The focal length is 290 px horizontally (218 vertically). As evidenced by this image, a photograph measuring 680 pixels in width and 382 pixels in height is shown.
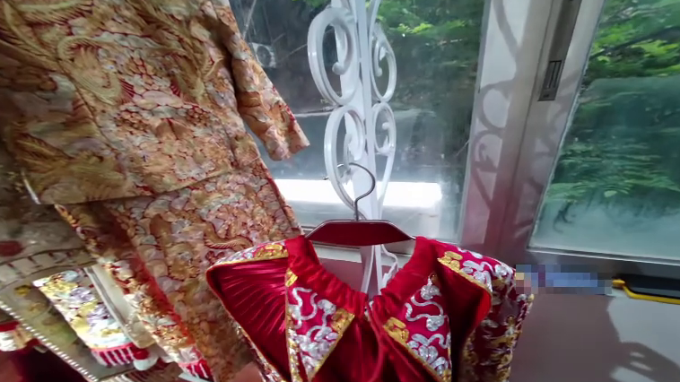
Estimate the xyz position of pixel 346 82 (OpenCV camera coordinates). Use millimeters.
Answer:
(8, -139, 292)

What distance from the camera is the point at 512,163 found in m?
0.566

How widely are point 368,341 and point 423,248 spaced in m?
0.163

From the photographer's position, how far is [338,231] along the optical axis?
0.333m

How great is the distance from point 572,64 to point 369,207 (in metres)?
0.444

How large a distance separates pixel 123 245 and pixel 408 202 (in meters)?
1.170

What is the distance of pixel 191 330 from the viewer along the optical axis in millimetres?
485

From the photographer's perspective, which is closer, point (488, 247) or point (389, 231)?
point (389, 231)

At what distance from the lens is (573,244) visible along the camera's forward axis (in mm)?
631

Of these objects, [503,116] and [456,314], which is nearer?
[456,314]

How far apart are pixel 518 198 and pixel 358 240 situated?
17.69 inches

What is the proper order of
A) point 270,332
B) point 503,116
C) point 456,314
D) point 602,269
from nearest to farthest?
point 456,314
point 270,332
point 503,116
point 602,269

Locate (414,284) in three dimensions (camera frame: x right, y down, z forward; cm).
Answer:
(8.9, 14.9, 33.0)

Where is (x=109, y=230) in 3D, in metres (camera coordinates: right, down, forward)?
(-0.317, 0.075, 0.405)

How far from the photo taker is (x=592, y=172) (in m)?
2.011

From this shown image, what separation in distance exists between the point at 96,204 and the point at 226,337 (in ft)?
1.407

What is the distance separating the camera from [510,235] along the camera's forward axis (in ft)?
2.119

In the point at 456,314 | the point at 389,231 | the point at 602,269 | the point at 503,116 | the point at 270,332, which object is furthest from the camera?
the point at 602,269

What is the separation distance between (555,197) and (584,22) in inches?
66.20

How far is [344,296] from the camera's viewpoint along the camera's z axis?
0.341m

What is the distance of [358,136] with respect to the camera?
0.336 meters

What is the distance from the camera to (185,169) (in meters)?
0.450

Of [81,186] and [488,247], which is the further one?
[488,247]
